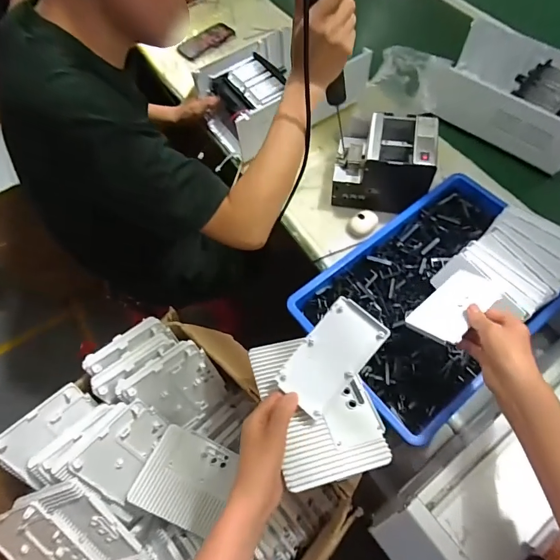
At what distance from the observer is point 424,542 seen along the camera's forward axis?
0.434 m

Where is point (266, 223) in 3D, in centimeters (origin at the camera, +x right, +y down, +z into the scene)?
(-2.2, -9.2, 63.1)

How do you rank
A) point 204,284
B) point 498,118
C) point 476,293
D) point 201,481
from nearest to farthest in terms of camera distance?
point 476,293 < point 201,481 < point 498,118 < point 204,284

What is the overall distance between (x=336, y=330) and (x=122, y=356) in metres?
0.343

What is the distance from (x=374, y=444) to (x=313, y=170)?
0.587 m

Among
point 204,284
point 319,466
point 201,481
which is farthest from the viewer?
point 204,284

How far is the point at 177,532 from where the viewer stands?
0.668m

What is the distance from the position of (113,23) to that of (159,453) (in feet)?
2.223

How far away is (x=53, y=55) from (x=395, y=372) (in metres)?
0.707

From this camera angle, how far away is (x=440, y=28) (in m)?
1.359

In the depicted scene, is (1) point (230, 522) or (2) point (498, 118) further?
(2) point (498, 118)

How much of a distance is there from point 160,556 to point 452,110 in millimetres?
1002

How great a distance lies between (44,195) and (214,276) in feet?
1.323

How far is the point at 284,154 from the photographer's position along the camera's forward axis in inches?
23.76

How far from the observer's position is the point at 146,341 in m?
0.619

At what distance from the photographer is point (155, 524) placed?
0.673m

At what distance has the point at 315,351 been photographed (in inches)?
18.67

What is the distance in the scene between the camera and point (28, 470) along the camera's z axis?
564mm

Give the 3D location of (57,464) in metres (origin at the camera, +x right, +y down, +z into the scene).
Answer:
(-0.321, 0.265, 0.560)

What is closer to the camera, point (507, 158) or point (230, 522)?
point (230, 522)

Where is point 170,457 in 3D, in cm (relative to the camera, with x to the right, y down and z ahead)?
(-17.9, 29.2, 63.7)

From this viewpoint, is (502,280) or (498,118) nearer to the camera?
(502,280)

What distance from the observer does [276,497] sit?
41.1cm
